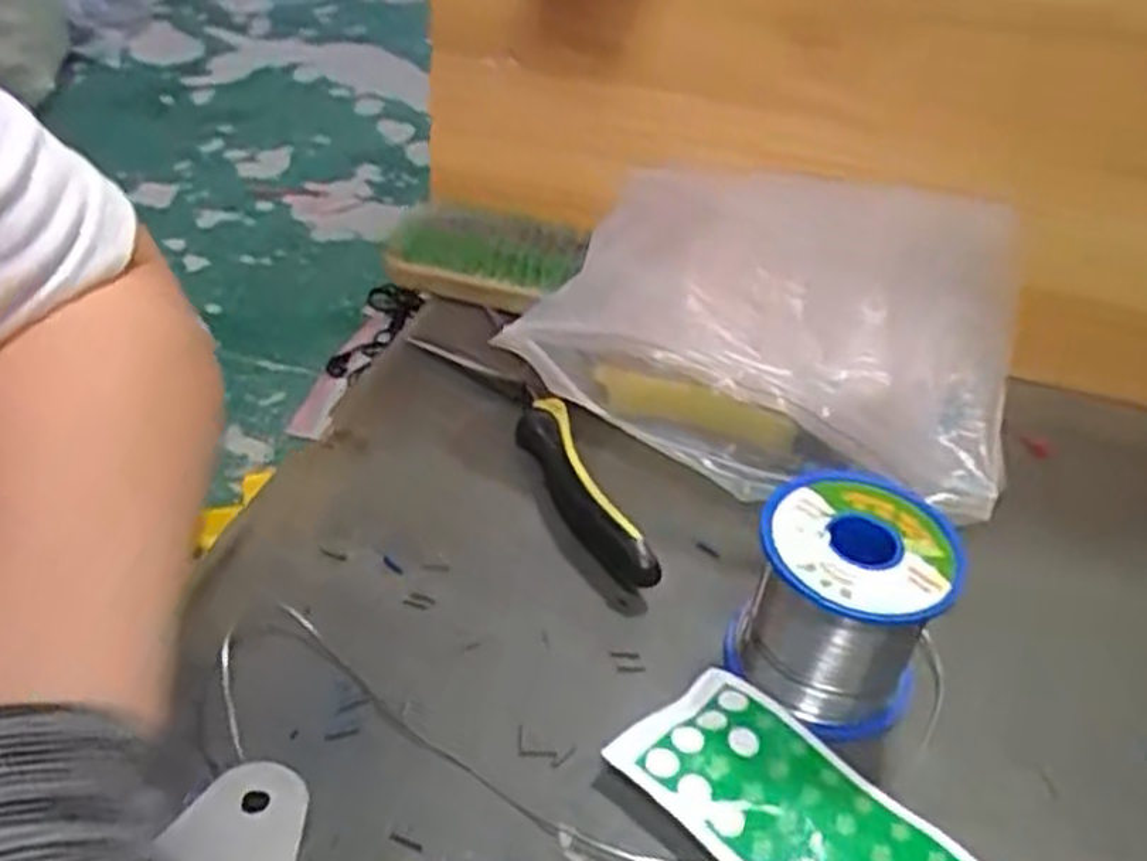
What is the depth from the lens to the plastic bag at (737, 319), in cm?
45.2
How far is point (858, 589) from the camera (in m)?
0.325
